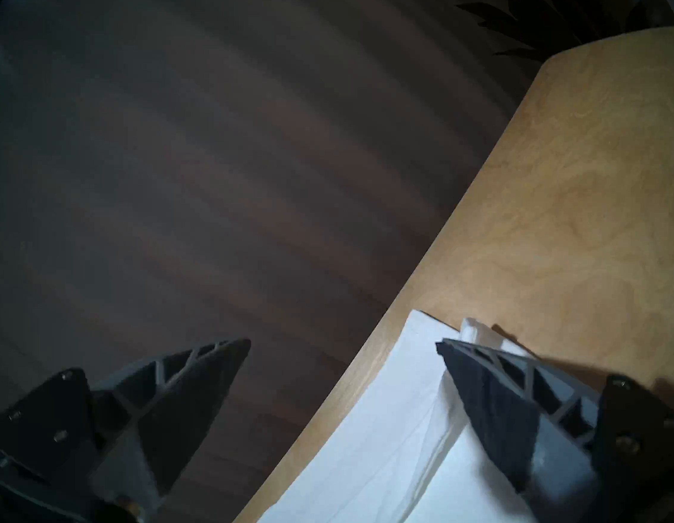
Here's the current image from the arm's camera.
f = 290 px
[INFO] the spot at (377, 310) depth (from camera): 0.859 m
[INFO] the spot at (406, 242) depth (from camera): 0.829 m
[INFO] the spot at (183, 212) depth (from camera): 0.675 m
[INFO] the spot at (430, 487) depth (from camera): 0.154 m
[INFO] the spot at (273, 209) depth (from camera): 0.723 m
[INFO] the spot at (309, 369) depth (from camera): 0.848 m
